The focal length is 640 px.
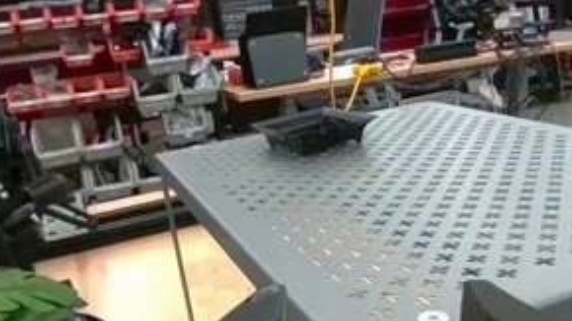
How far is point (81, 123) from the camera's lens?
2261 mm

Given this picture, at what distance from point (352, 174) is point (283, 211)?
63 millimetres

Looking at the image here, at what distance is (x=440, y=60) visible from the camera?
101.51 inches

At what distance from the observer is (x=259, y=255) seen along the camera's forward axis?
0.255 metres

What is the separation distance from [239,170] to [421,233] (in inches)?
6.24

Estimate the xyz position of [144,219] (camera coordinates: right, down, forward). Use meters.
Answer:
(-0.164, 0.070, 0.749)

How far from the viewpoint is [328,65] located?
2.559 meters

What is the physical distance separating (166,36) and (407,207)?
2.064 m

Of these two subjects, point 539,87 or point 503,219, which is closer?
point 503,219

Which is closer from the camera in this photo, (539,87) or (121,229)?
(121,229)

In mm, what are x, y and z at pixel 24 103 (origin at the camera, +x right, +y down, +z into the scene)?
(-867, -187, 2167)

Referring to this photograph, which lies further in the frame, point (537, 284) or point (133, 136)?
point (133, 136)

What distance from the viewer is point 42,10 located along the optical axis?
84.42 inches

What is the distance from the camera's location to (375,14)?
11.431 feet

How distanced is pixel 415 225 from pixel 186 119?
210.0cm

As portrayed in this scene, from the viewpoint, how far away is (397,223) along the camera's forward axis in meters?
0.272

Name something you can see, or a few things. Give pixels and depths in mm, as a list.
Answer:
- shelf [521, 205]: 271 mm

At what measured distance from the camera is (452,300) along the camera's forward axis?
20.1cm
